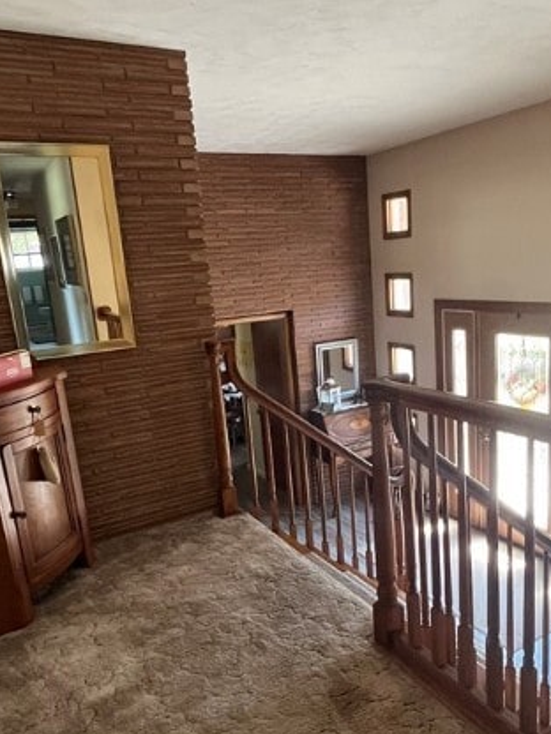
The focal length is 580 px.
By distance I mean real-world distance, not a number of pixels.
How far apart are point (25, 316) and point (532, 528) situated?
2.57 m

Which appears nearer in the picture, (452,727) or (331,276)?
(452,727)

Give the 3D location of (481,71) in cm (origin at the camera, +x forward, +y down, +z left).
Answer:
(385, -192, -137)

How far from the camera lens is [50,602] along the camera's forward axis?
8.78ft

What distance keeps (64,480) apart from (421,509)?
5.90ft

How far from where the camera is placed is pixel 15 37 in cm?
292

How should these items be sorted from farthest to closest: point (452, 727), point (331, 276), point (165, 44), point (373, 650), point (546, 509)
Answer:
1. point (331, 276)
2. point (546, 509)
3. point (165, 44)
4. point (373, 650)
5. point (452, 727)

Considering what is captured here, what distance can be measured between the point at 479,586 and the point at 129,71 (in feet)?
14.4

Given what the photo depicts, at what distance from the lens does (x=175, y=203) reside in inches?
130

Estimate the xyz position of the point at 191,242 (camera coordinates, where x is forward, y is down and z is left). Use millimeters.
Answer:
(3358, -682, 452)

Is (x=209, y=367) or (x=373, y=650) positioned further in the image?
(x=209, y=367)

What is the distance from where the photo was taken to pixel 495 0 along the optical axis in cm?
277

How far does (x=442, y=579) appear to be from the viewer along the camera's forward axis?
2.02 metres

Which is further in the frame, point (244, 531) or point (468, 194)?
point (468, 194)

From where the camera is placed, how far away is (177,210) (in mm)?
3313

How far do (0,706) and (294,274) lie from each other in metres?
5.29

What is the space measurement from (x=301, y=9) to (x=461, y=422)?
7.24 ft

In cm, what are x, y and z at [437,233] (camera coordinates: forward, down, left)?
(599, -136, -170)

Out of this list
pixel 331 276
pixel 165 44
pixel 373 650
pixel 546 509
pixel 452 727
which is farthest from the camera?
pixel 331 276

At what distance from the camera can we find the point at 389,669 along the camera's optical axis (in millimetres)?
1925

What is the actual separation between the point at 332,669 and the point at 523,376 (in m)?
3.96

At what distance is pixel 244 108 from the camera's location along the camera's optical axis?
4.54 meters

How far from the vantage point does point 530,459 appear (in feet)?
4.60
